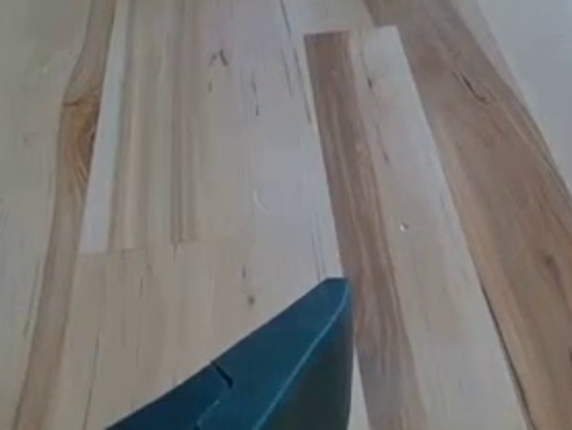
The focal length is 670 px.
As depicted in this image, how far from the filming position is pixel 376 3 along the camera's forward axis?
0.328m

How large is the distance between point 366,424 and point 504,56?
7.18 inches

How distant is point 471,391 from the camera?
193 mm

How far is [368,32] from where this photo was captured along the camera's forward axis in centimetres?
31.3

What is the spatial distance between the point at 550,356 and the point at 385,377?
0.051m

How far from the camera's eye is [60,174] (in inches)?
10.70

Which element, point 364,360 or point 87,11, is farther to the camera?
point 87,11

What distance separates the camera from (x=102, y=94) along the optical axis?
0.302m

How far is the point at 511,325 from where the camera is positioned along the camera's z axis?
0.204 metres

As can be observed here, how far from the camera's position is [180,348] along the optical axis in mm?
216

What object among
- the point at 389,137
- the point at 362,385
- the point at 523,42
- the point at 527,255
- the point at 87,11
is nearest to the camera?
the point at 362,385

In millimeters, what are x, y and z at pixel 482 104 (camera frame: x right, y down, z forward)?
(83, -47, 272)

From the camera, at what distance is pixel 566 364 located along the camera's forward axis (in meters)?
0.193

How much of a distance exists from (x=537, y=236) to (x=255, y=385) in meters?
0.179

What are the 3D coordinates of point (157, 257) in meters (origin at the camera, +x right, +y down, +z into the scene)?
(-0.042, 0.014, 0.241)

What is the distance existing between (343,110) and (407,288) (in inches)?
3.61

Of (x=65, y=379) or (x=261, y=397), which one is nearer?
(x=261, y=397)

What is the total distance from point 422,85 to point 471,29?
0.162 feet

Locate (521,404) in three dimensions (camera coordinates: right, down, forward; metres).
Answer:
(0.069, 0.055, 0.188)

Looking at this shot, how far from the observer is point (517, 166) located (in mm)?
247

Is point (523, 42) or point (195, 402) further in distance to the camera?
point (523, 42)

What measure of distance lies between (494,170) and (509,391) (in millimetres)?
91

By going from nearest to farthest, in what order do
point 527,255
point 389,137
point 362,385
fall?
point 362,385 < point 527,255 < point 389,137
